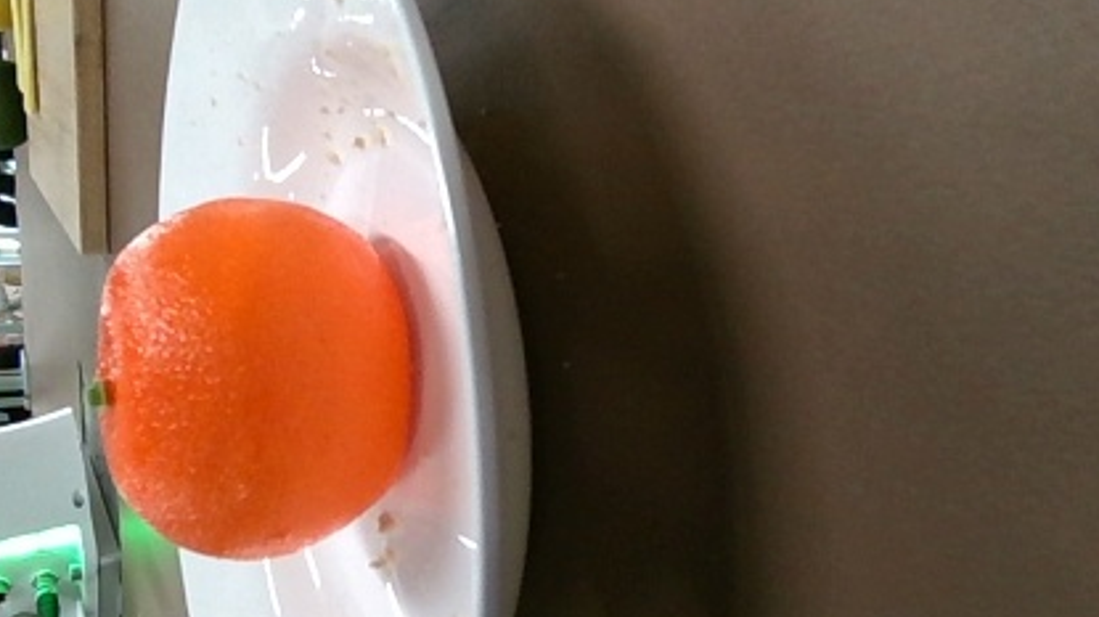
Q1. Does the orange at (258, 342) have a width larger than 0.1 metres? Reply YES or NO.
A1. NO

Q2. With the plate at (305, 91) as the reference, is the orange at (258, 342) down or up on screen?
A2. Down

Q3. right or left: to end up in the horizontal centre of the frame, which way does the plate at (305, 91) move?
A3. Right

